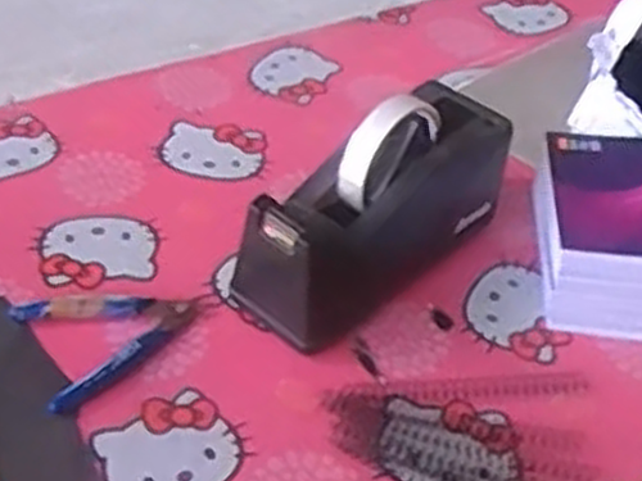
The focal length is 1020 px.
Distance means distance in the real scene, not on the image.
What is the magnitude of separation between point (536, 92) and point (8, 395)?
1.777 ft

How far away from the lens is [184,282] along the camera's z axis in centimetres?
71.0

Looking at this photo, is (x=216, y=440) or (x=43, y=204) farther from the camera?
(x=43, y=204)

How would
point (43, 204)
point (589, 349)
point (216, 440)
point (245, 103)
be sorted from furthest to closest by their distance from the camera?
point (245, 103)
point (43, 204)
point (589, 349)
point (216, 440)

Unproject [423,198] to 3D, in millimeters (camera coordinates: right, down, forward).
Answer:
(67, -28, 674)

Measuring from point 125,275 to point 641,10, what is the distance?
448 millimetres

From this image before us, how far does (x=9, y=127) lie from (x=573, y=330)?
1.533ft

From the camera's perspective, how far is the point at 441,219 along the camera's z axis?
69.4 centimetres

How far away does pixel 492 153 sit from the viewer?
706 mm

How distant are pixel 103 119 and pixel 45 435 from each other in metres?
0.32

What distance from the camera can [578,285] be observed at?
677 millimetres

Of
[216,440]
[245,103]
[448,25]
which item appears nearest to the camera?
[216,440]

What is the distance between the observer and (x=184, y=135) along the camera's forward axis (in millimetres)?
829

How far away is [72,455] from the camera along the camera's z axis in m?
0.59

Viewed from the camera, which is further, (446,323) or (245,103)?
(245,103)

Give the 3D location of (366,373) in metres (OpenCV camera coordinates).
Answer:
(0.029, 0.084, 0.650)

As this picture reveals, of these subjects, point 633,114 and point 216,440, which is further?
point 633,114

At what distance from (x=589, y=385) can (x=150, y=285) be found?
0.30 metres

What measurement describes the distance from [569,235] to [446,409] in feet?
0.46

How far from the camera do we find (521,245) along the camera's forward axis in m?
0.75

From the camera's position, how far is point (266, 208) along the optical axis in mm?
626

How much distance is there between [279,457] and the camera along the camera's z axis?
1.971 feet

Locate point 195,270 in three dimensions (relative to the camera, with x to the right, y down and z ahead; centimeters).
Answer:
(-8.8, 2.1, 71.6)
